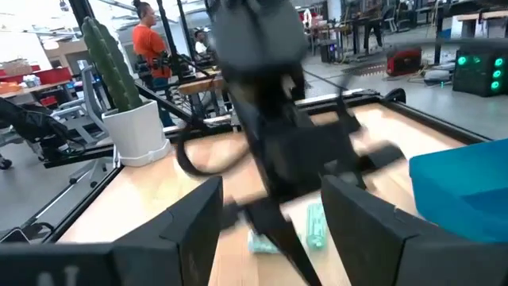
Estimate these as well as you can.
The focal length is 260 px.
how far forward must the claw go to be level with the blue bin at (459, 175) 0.200 m
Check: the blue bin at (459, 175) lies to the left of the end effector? no
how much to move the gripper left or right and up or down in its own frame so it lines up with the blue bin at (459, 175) 0.258 m right; 0.102 m down
